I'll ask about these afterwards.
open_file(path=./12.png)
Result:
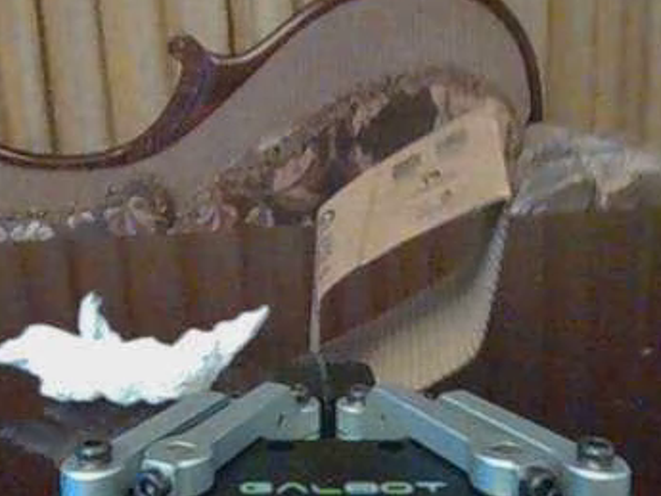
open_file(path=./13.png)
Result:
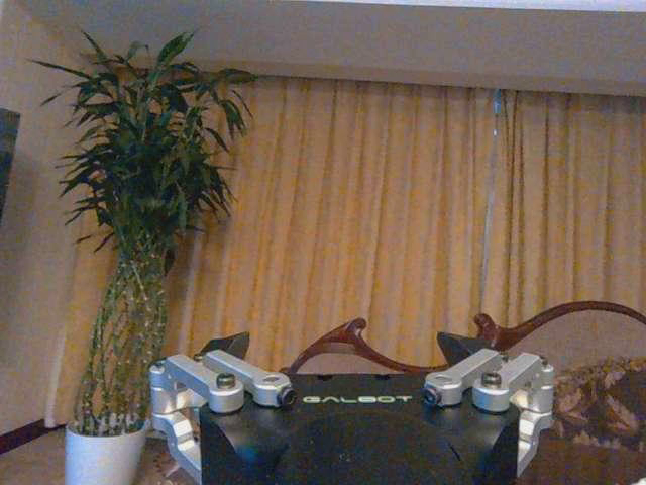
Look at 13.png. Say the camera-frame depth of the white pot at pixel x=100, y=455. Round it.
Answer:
1.6 m
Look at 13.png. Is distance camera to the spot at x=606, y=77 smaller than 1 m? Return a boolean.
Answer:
false
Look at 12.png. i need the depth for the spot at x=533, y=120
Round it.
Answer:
1.7 m
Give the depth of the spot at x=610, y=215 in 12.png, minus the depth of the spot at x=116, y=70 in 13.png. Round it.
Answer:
-1.8 m
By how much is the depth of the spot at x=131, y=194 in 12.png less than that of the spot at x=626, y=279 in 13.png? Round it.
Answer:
0.7 m
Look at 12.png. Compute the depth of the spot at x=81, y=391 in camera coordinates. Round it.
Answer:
0.3 m
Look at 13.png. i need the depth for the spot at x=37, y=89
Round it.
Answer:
2.1 m
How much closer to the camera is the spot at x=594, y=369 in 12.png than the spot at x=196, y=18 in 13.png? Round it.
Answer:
1.6 m
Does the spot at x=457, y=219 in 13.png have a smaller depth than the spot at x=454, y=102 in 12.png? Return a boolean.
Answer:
false
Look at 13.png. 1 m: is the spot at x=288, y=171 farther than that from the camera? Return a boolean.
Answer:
true
